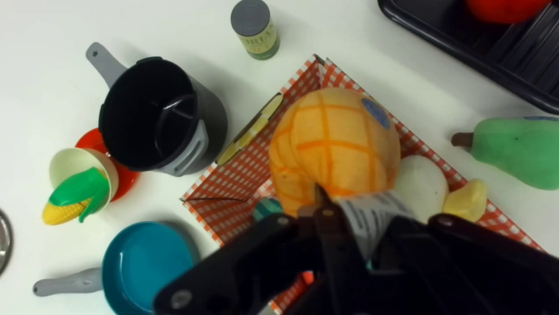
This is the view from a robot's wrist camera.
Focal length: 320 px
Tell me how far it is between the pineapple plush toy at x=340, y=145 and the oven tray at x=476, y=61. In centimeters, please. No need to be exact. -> My estimate is 27 cm.
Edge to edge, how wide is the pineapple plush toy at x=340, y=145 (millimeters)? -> I'd put it at 64 mm.
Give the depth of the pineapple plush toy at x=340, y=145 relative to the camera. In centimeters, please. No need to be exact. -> Estimated at 14 cm.
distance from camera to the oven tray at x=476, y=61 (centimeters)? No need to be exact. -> The depth is 32 cm.
